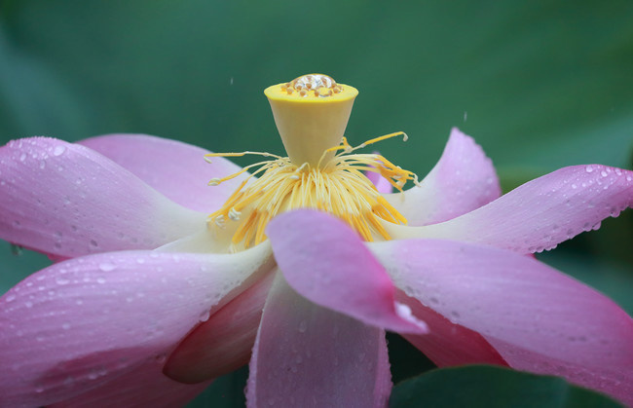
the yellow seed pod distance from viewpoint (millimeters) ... 287
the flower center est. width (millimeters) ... 70
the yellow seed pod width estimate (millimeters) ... 30
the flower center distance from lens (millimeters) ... 302
